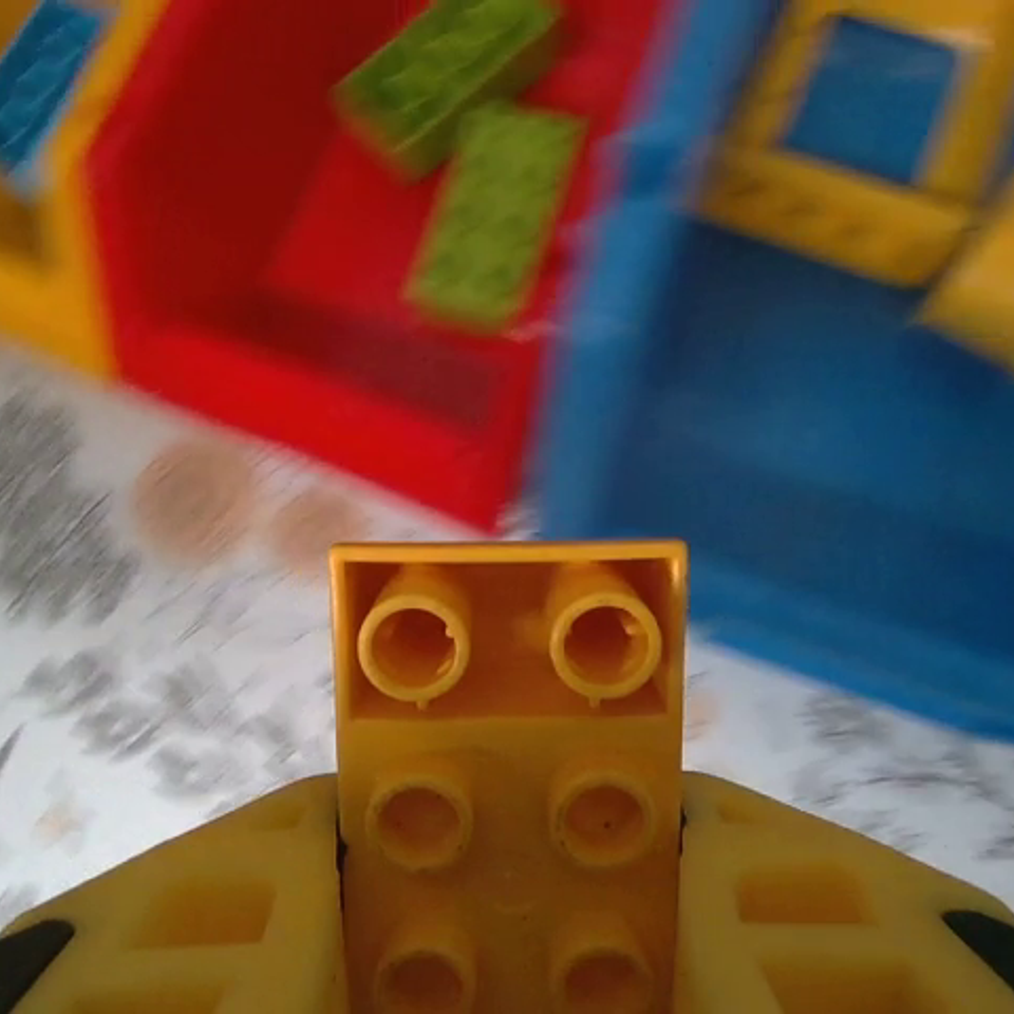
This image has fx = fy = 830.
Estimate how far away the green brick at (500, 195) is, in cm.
25.0
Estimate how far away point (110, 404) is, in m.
0.266
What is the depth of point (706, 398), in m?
0.239
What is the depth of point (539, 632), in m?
0.074
